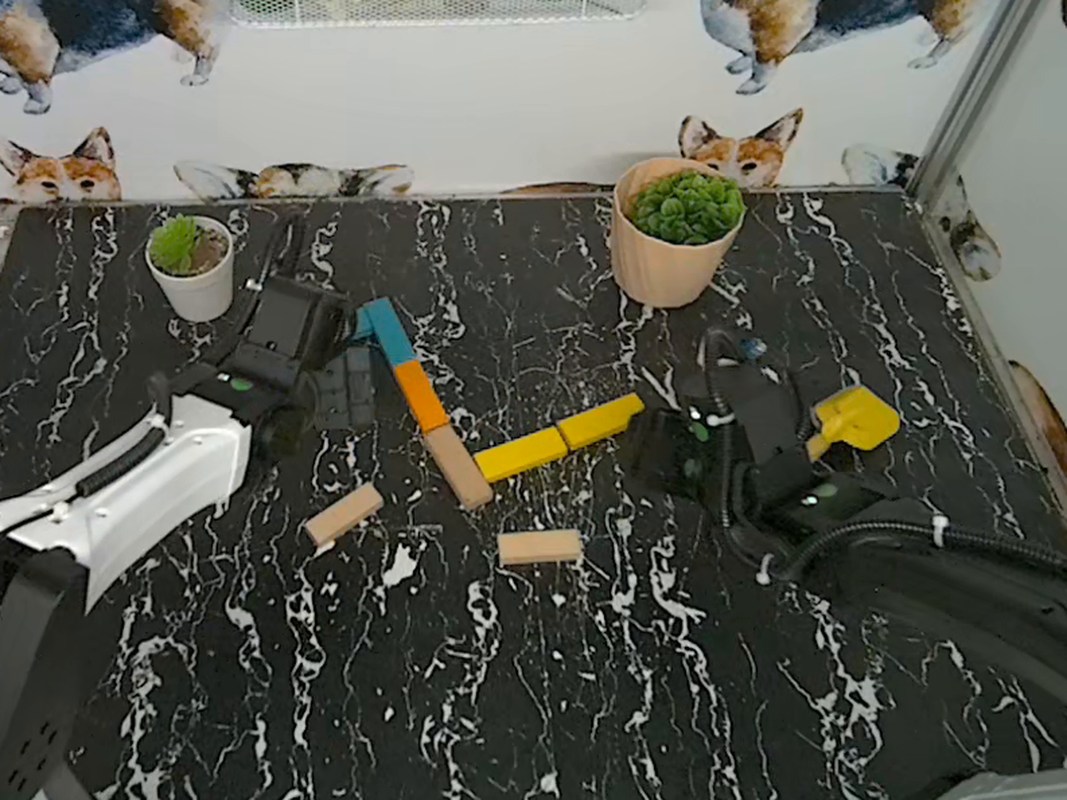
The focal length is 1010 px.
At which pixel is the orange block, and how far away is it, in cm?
(424, 404), 104.3 cm
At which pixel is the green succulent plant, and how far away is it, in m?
(686, 207), 1.064 m
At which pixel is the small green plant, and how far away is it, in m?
(175, 240), 1.053 m
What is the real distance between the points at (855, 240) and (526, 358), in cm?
44.4
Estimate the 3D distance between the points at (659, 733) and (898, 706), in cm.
20.5
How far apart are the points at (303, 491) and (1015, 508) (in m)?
0.692
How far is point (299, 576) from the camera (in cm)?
93.2
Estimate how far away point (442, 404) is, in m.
1.051
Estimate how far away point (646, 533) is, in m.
0.961
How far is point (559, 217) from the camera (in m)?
1.229
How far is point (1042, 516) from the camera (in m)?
0.971
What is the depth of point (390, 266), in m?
1.179
